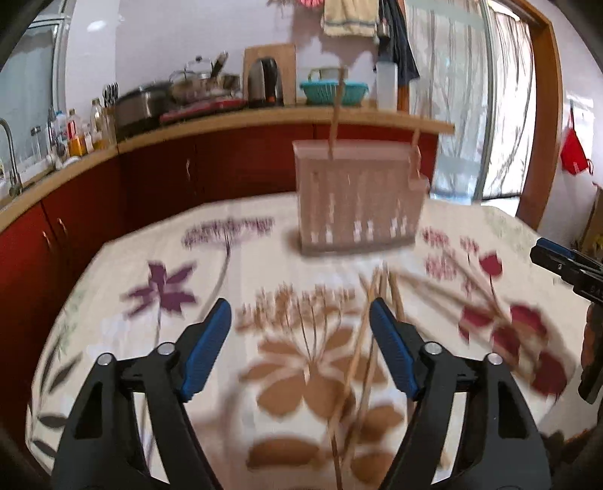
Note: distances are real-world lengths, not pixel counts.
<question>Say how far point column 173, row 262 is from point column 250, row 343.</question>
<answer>7.8 in</answer>
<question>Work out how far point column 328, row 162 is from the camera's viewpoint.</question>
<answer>9.6 in</answer>
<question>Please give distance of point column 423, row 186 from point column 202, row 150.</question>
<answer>24.2 in</answer>
